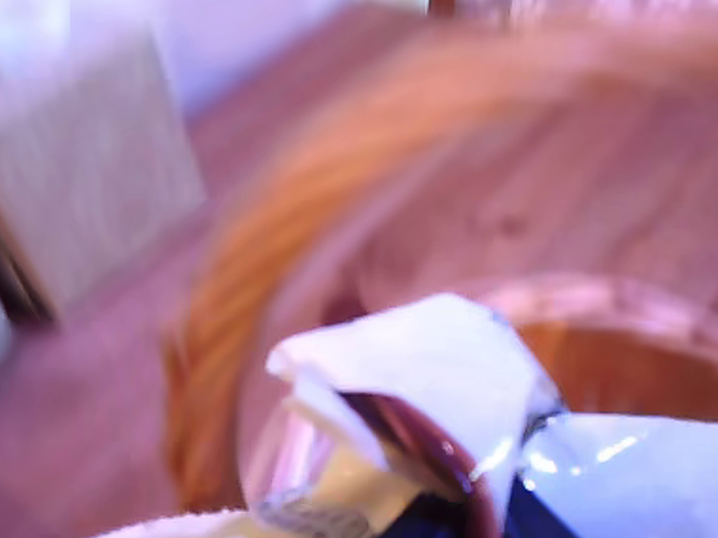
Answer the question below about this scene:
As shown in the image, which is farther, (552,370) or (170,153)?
(170,153)

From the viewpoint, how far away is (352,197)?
0.128 meters

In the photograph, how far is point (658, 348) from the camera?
10.39 inches

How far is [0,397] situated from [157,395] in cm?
7.7

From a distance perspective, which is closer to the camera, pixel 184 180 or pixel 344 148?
pixel 344 148

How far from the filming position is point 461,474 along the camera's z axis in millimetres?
106

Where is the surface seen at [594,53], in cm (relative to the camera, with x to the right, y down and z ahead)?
(3.3, -3.1, 12.0)

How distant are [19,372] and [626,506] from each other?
1.256 ft

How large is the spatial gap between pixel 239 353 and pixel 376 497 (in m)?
0.043

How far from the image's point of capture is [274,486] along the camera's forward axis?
0.232 meters

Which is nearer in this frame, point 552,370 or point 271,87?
point 552,370

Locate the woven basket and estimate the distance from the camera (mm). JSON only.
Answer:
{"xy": [284, 235], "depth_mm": 133}

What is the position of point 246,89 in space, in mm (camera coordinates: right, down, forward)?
(-79, -128, 627)

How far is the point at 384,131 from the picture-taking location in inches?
4.84

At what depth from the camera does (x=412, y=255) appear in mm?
472

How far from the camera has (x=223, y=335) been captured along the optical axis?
0.483ft

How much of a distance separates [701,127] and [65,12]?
372 mm

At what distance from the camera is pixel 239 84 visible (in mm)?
633
